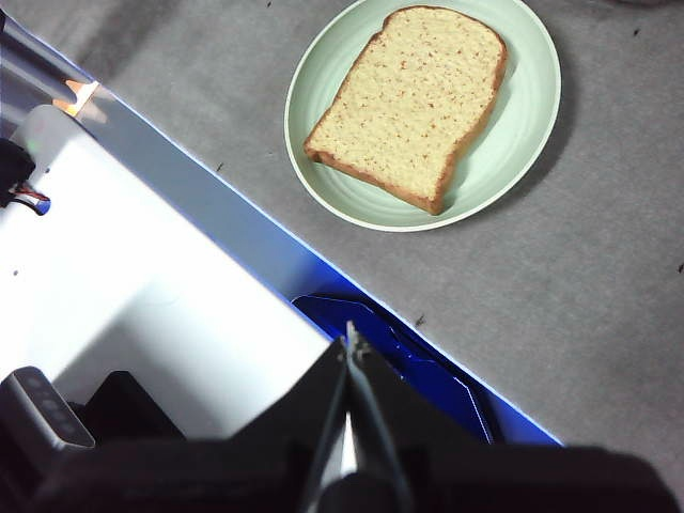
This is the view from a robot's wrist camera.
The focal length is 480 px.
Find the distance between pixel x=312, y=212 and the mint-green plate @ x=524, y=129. 167 millimeters
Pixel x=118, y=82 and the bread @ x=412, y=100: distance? 309 millimeters
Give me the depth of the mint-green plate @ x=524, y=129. 338 millimeters
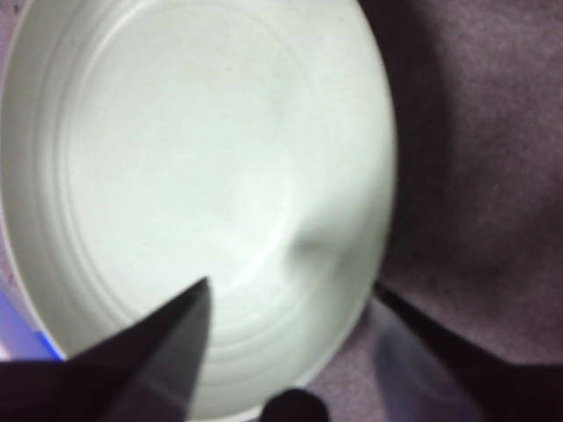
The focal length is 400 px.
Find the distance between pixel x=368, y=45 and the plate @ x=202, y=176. 85 millimeters
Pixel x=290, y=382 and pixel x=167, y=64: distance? 137 millimeters
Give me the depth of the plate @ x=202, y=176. 169 millimeters
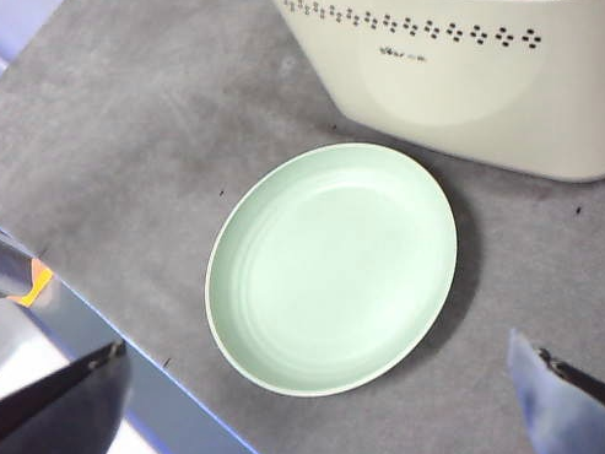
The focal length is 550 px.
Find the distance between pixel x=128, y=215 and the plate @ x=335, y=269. 248 millimeters
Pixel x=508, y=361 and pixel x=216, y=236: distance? 269 millimeters
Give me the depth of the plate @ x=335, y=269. 418 millimeters
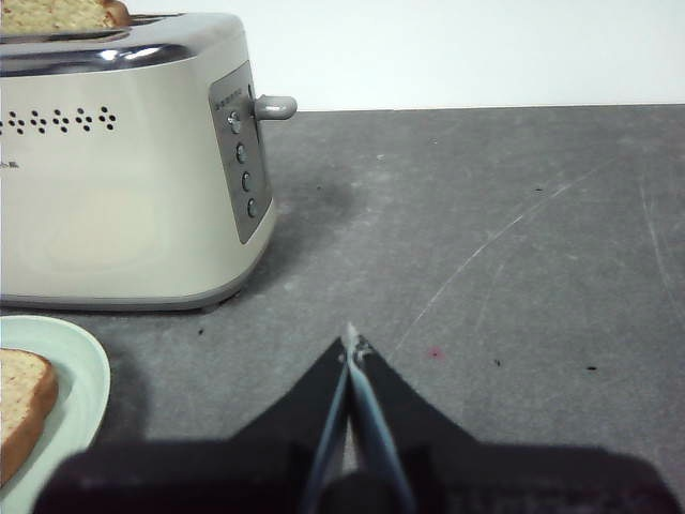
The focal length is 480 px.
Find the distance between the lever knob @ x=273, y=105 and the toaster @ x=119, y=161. 115 millimeters
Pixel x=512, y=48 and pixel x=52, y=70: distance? 602 millimeters
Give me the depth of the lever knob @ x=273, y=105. 344 millimeters
